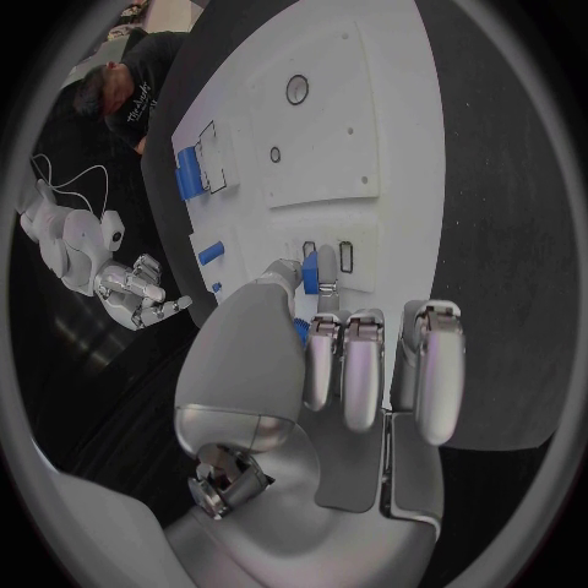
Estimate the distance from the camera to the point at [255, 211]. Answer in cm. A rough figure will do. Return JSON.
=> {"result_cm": 19}
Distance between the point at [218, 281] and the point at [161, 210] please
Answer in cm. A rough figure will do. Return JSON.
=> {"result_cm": 32}
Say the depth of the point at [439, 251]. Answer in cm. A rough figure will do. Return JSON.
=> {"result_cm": 11}
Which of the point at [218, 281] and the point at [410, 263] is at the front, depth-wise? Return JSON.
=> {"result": "point at [410, 263]"}
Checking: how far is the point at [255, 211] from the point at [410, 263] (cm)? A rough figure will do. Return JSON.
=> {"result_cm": 17}
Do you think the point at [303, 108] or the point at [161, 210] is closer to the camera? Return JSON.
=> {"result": "point at [303, 108]"}
